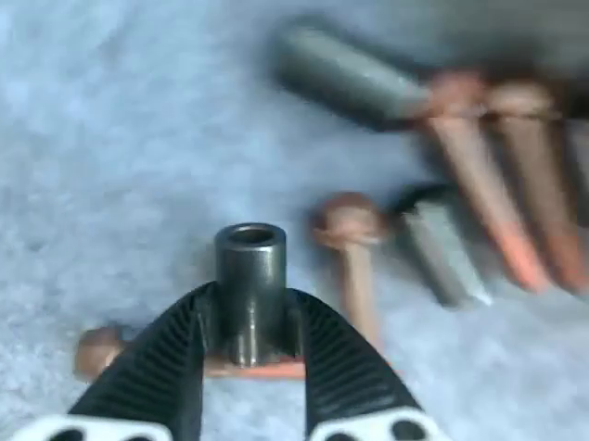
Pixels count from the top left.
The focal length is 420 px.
What's the distance to the dark sleeve at <249, 276> from the camera position?
10.7 centimeters
Looking at this photo, what's the depth of point <141, 423>?
7.8 centimeters
distance from camera to point <230, 85>?
11.8 centimeters
I'd like the distance from the camera to point <183, 387>.
8.7 centimeters
For the log: distance between the dark sleeve at <249, 276> and point <54, 284>?
7.5 centimeters
From where this photo was taken, how far away is point <86, 359>?
13.9 centimeters
Estimate depth: point <54, 284>.
13.9 centimeters
